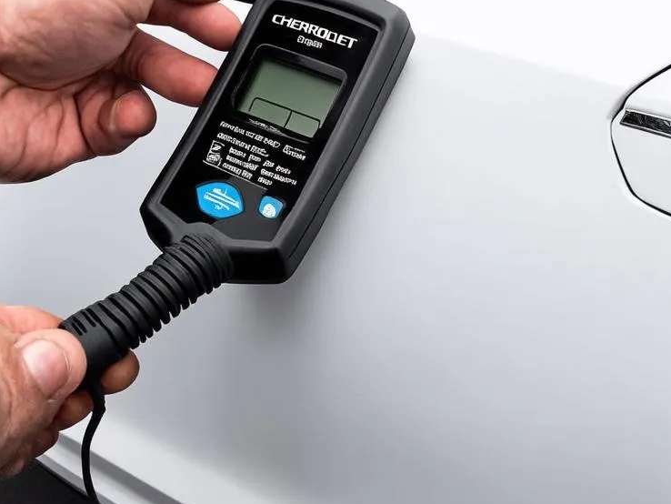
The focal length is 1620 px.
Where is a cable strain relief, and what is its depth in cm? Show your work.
Location: (149, 300)
Endpoints: (84, 348), (222, 246)
Span in pixels = √((222 - 84)² + (348 - 246)²) = 172 px
Real span ≈ 8.0 cm
Distance = focal length · real span / span in pixels = 1620 · 8.0 / 172 = 75.3 cm
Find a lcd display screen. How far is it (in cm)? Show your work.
Location: (288, 96)
Endpoints: (245, 87), (332, 105)
Span in pixels = √((332 - 245)² + (105 - 87)²) = 89 px
Real span ≈ 4.2 cm
Distance = focal length · real span / span in pixels = 1620 · 4.2 / 89 = 76.4 cm
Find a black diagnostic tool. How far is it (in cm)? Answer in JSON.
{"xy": [256, 163], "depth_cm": 78.4}
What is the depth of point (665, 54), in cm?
70.4
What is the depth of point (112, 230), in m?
0.85
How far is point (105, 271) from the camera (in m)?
0.86
